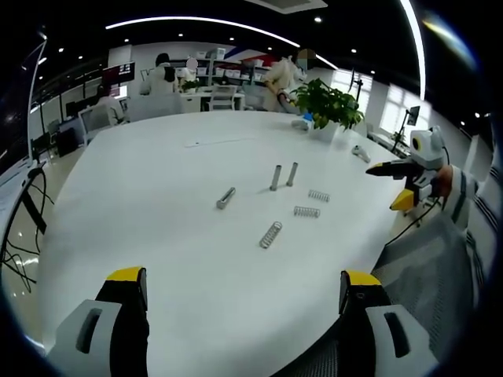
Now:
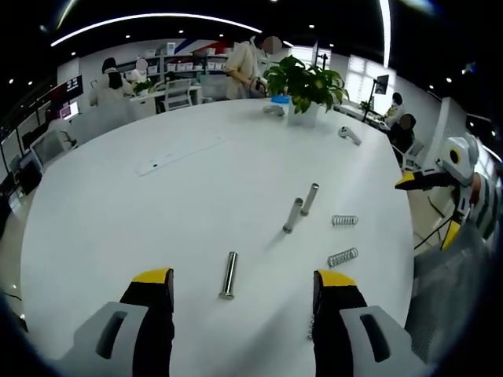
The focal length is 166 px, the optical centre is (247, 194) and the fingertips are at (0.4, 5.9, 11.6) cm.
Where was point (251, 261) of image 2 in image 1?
[242, 196]
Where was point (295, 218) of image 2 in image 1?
[277, 181]
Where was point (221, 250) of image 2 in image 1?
[226, 186]
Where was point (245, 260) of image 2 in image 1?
[238, 194]
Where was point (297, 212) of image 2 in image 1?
[278, 174]
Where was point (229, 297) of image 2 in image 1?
[223, 206]
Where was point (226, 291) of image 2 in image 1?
[223, 201]
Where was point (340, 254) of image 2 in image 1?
[306, 208]
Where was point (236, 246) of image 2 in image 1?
[236, 186]
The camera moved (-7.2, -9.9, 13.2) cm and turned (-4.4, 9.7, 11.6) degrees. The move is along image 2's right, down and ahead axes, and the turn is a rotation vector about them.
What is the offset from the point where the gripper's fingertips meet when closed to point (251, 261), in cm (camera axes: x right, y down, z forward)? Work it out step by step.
Same point in image 1: (242, 196)
Lens distortion: small
With the camera's turn undone = (242, 196) rotated by (4.4, -9.7, -11.6) degrees = (213, 187)
Shift in y = 187 - 261 = -74 px
Pixels from centre = 187 - 194 = -7 px
Depth = (focal length * move down - pixels from centre * move ahead) / shift = (166 * (-9.9) - (-7) * 13.2) / (-74) = (-1643.4 - (-92.4)) / (-74) = -1551 / (-74) = 21.0 cm
Right of the camera ~ 0.6 cm
Down from the camera ~ 8.8 cm
Offset = (right, down, depth) - fingertips = (0.6, 8.8, 21.0) - (0.4, 5.9, 11.6) = (0.2, 2.9, 9.4) cm
Would closing now pinch that exact spot? no
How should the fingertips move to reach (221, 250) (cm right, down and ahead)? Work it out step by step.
Same point in image 1: (226, 186)
Lens distortion: small
With the camera's turn undone = (226, 186) rotated by (4.4, -9.7, -11.6) degrees = (194, 180)
Shift in y = 180 - 250 = -70 px
Pixels from centre = 180 - 194 = -14 px
Depth = (focal length * move down - pixels from centre * move ahead) / shift = (166 * (-9.9) - (-14) * 13.2) / (-70) = (-1643.4 - (-184.8)) / (-70) = -1458.6 / (-70) = 20.8 cm
Right of the camera ~ -3.4 cm
Down from the camera ~ 7.3 cm
Offset = (right, down, depth) - fingertips = (-3.4, 7.3, 20.8) - (0.4, 5.9, 11.6) = (-3.8, 1.4, 9.2) cm
Would closing now pinch that exact spot? no
